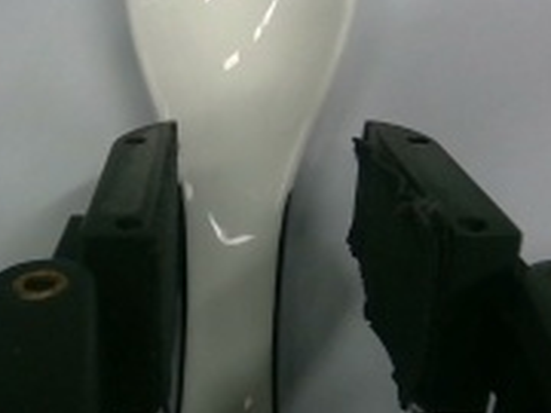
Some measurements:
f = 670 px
What distance is pixel (371, 286) from the camera at? Use centimetres.
=> 9.4
camera to pixel (218, 374) distance pls
Use centimetres.
=> 11.1
Which is nearer to the camera, would you say: the white ceramic spoon at pixel (243, 19) or pixel (399, 353)?
=> pixel (399, 353)
Find out if pixel (78, 126) is farther than 30 centimeters from the camera
Reply YES or NO.
=> NO
Does the camera see pixel (546, 22) at a greater distance than pixel (277, 246)? Reply YES or NO.
=> YES
Where along the depth axis is pixel (35, 78), counting from the camera? Use centimetres.
=> 12.6
what is distance between pixel (371, 286) and the white ceramic spoon at pixel (243, 19)
Use centimetres.
=> 4.9
Pixel (35, 78) and pixel (277, 246): distance? Use centimetres.
=> 5.9
